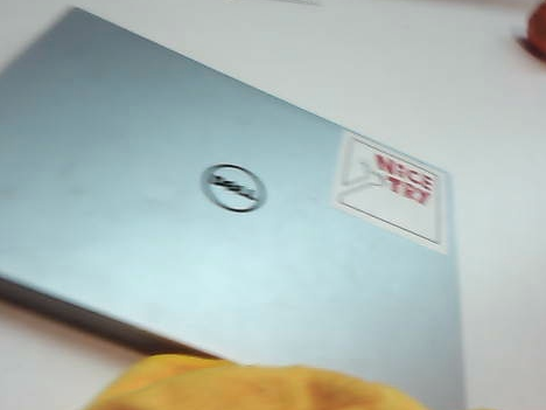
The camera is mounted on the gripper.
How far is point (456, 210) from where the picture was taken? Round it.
17 inches

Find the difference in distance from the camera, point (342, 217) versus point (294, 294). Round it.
2 inches

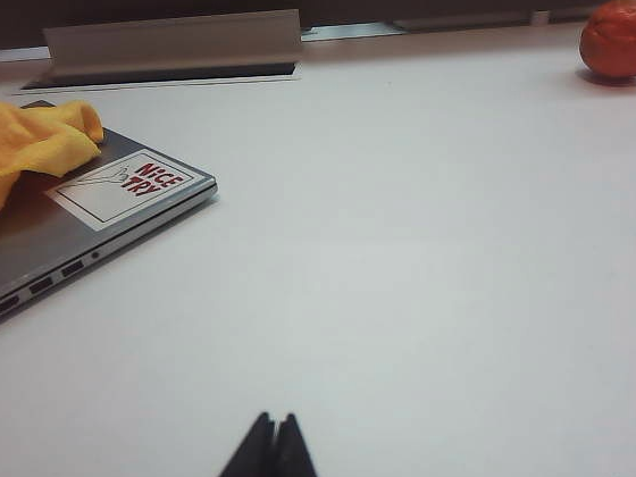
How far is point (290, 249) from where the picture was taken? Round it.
14 inches

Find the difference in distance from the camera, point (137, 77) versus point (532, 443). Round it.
19 inches

